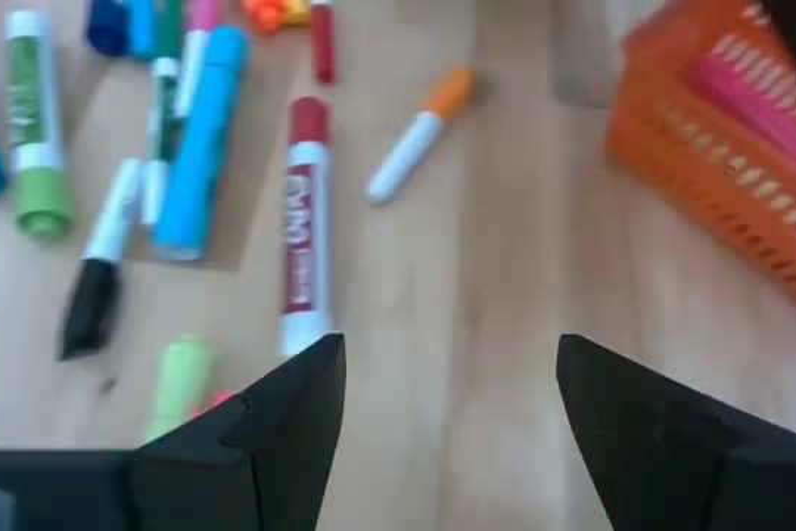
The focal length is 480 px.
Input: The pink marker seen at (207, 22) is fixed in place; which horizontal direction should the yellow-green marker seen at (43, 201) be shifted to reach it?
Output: right
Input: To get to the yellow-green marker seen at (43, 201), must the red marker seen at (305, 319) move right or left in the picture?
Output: left
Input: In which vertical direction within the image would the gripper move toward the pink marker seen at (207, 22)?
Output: up
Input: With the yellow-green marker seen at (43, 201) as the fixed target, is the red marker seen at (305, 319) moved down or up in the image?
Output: up
